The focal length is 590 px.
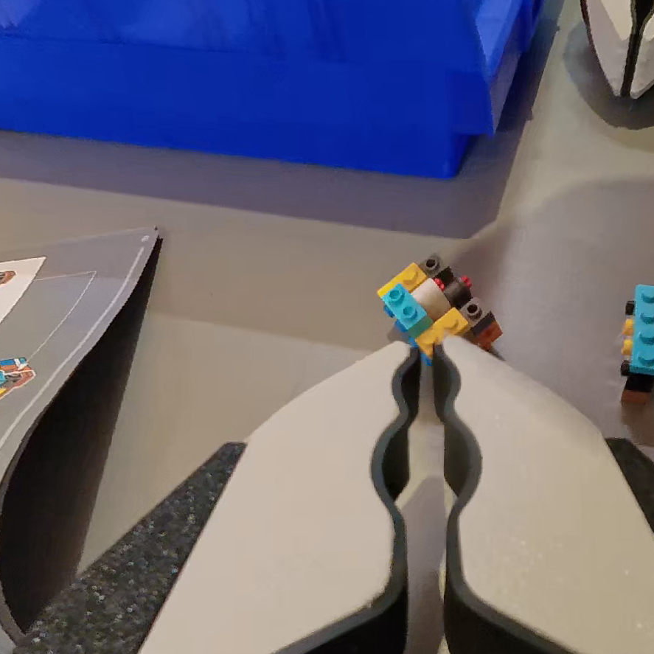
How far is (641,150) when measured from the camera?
0.785ft

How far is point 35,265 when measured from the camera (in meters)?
0.269

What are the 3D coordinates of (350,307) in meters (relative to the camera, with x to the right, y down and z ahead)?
(0.011, -0.006, 0.222)

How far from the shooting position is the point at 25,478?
0.207 metres

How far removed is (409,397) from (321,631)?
64 mm

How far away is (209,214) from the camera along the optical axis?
10.69 inches

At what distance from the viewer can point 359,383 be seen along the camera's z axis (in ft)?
0.362

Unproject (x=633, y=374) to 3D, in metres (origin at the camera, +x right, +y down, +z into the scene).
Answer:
(0.093, 0.014, 0.165)

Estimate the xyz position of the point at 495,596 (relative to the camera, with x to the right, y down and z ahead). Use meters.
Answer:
(0.020, 0.032, 0.066)

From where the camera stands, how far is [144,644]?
6.7 centimetres

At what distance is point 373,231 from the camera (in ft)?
0.802

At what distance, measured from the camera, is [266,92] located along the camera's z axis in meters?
0.248

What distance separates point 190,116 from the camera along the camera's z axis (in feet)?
0.912
